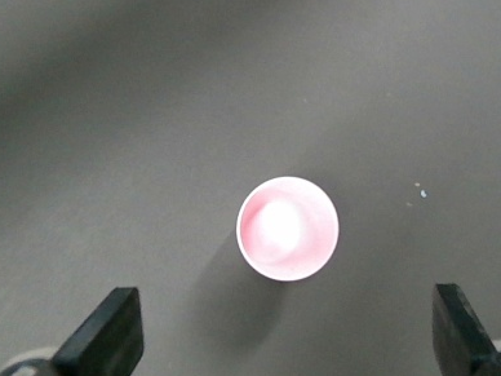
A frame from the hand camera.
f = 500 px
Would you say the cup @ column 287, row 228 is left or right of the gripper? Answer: left
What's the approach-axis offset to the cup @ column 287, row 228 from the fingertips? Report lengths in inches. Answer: 9 in
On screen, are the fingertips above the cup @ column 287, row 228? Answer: no
